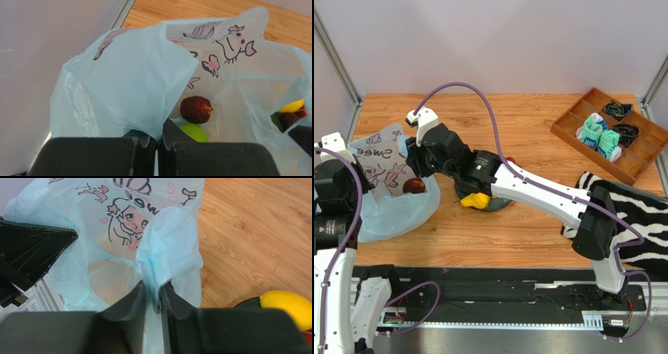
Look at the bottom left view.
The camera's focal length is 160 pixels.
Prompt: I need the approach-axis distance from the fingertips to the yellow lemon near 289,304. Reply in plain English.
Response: The forward distance from the fingertips along the tool axis to the yellow lemon near 289,304 is 0.037 m.

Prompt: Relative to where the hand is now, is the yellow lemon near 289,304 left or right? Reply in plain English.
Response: The side of the gripper that the yellow lemon near 289,304 is on is the right.

